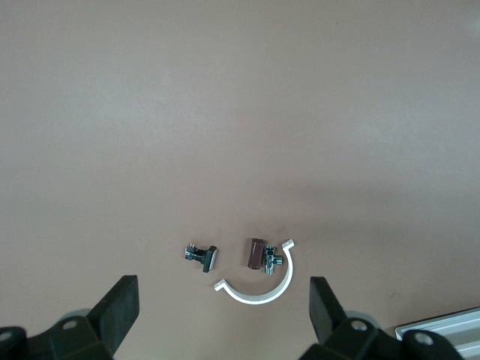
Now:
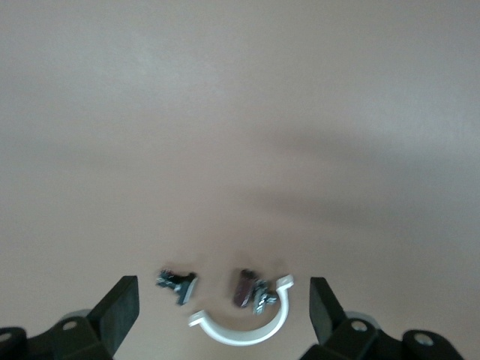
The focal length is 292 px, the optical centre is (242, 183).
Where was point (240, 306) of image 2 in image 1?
[254, 269]
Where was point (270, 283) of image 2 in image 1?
[276, 249]
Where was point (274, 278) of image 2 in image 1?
[279, 244]
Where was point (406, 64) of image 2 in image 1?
[354, 68]
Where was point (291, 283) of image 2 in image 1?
[293, 244]
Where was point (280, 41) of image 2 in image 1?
[264, 61]
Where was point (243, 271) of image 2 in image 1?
[253, 240]
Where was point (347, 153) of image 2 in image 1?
[322, 136]
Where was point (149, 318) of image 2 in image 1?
[179, 291]
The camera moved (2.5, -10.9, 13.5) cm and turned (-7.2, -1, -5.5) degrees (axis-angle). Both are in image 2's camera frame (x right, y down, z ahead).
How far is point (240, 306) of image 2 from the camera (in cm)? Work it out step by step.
In image 1: (254, 269)
Lens distortion: small
Without the rotation = (254, 269) rotated by (7.2, 1, 5.5) degrees = (252, 231)
Disparity in y = 231 − 306 = -75 px
Pixels from centre = 231 − 183 = 48 px
Depth = (focal length × move down − pixels from centre × move ahead) ÷ disparity = (292 × (-10.9) − 48 × 13.5) ÷ (-75) = (-3182.8 − 648) ÷ (-75) = -3830.8 ÷ (-75) = 51.1 cm
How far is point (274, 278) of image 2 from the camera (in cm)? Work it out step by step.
In image 1: (279, 244)
Lens distortion: small
Without the rotation = (279, 244) rotated by (7.2, 1, 5.5) degrees = (279, 210)
Disparity in y = 210 − 278 = -68 px
Pixels from centre = 210 − 183 = 27 px
Depth = (focal length × move down − pixels from centre × move ahead) ÷ disparity = (292 × (-10.9) − 27 × 13.5) ÷ (-68) = (-3182.8 − 364.5) ÷ (-68) = -3547.3 ÷ (-68) = 52.2 cm
